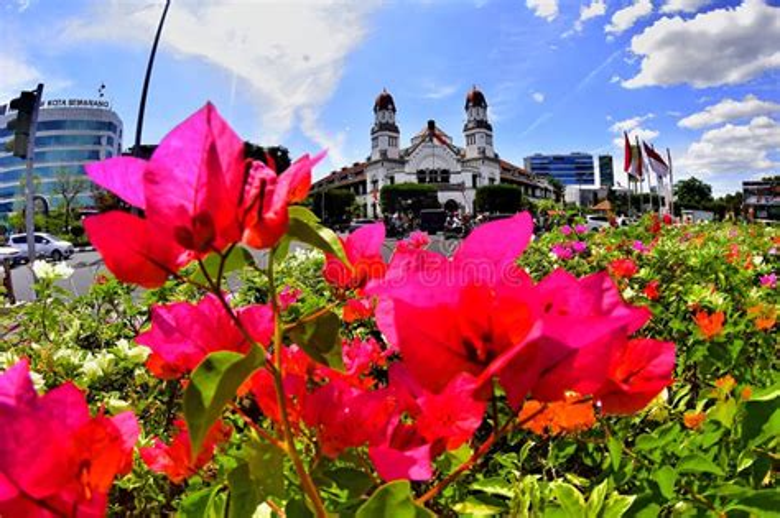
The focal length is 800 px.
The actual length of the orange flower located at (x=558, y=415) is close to 41mm.
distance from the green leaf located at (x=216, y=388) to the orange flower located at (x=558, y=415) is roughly 193mm
